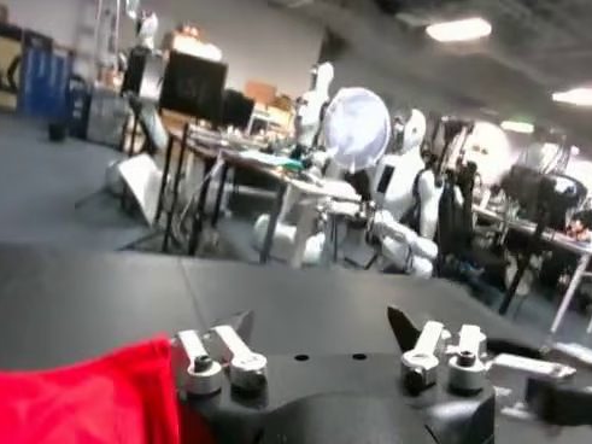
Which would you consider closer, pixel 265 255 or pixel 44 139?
pixel 265 255

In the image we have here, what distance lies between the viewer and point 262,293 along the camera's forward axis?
1.937 ft

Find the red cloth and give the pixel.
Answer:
(47, 393)

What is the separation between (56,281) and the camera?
0.48m

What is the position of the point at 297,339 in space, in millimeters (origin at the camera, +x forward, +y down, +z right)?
(497, 148, 2)

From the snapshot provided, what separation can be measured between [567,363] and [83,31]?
832.2 cm

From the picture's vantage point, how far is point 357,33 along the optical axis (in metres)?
6.83

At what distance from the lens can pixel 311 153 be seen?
110.80 inches

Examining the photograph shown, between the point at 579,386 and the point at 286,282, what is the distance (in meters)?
0.45

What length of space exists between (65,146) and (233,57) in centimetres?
340.2

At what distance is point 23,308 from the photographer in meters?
0.41

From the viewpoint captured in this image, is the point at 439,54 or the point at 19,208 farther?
the point at 439,54

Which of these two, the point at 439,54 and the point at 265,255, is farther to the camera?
the point at 439,54

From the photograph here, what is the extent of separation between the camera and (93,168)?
437.6 centimetres

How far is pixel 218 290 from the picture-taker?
22.24 inches

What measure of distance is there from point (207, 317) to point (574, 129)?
783.2 cm

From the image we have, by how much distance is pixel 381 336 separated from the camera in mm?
562

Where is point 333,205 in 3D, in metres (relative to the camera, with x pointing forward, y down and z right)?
(2.216, -0.090, 0.210)
